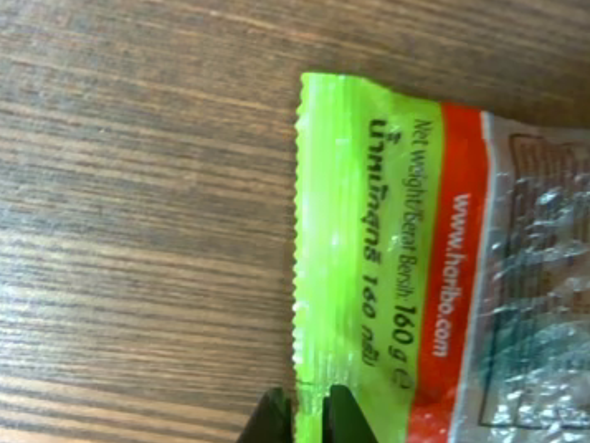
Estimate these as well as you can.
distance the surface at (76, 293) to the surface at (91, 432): 3.8 cm
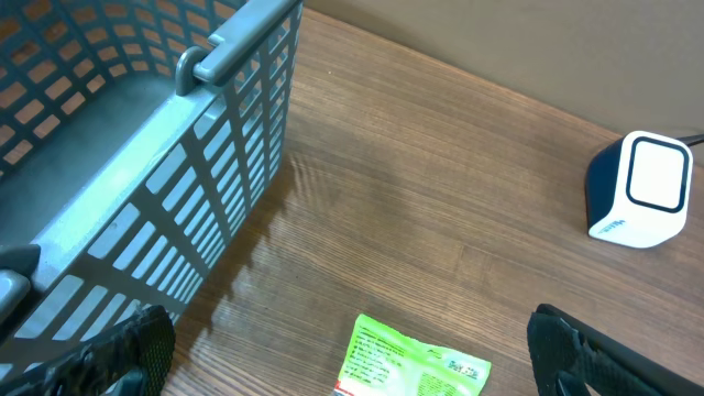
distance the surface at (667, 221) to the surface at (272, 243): 46.1 cm
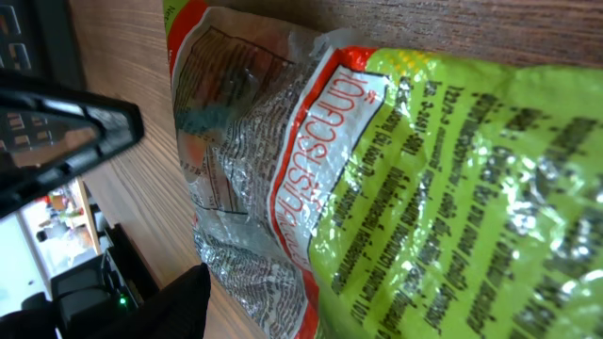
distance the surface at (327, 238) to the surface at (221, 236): 5.2 cm
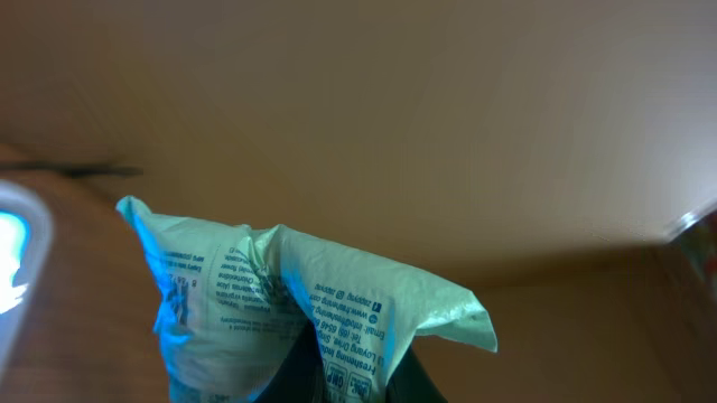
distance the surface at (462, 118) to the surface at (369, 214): 16.0 cm
